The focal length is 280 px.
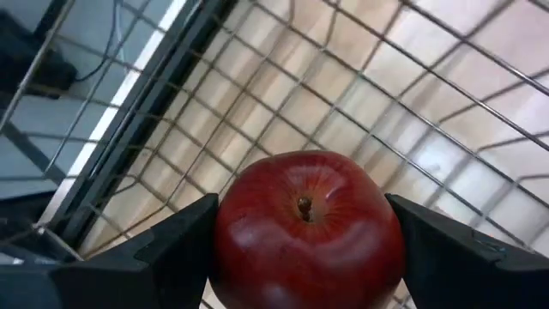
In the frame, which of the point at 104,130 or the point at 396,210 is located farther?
the point at 104,130

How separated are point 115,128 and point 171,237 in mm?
155

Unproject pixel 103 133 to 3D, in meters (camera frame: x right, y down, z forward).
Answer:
(-0.124, -0.017, 0.196)

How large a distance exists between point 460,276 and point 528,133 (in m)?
0.146

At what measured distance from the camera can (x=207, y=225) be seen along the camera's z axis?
0.294 feet

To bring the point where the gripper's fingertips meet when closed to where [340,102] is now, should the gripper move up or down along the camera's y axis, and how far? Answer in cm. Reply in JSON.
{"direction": "up", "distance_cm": 5.5}

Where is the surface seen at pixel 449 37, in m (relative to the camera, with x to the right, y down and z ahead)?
(0.107, -0.074, 0.170)

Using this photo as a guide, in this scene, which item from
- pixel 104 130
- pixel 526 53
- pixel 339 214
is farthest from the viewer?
pixel 104 130

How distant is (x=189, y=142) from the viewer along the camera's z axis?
0.204m

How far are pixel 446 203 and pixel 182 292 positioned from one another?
0.167 meters

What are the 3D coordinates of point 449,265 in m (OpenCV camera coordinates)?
(0.043, 0.027, 0.069)

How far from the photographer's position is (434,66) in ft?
0.565

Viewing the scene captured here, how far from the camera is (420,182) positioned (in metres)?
0.178

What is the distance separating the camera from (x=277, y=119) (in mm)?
192

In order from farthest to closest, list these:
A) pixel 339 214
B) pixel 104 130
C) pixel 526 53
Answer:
pixel 104 130 → pixel 526 53 → pixel 339 214

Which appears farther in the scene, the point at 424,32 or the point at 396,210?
the point at 424,32

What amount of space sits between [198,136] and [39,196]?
0.473 ft

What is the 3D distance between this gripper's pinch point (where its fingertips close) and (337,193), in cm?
2.2

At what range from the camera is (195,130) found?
203mm

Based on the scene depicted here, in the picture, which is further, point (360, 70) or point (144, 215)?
point (144, 215)

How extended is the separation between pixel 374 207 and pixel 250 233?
0.040 metres

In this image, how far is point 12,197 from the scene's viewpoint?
0.222 m

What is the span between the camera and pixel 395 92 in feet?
0.583

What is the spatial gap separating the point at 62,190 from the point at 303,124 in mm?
189

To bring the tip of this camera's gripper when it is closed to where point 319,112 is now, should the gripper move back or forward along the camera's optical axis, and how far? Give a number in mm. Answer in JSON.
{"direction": "forward", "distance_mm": 77}

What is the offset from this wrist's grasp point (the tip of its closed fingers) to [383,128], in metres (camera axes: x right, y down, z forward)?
(0.059, -0.038, 0.070)

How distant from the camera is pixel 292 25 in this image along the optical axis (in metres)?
0.186
